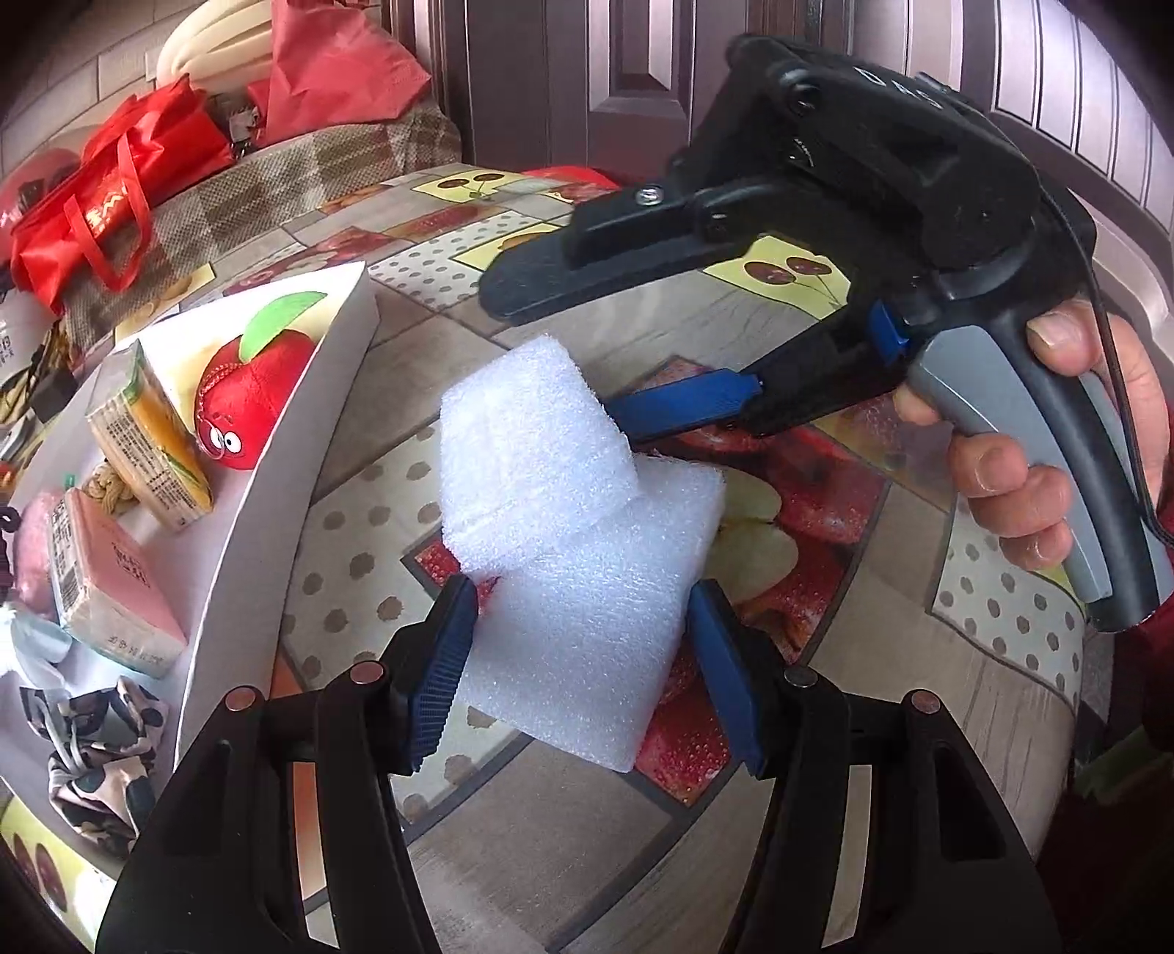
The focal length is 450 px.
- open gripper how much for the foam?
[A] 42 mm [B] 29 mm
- [A]
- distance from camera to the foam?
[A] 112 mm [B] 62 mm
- [A]
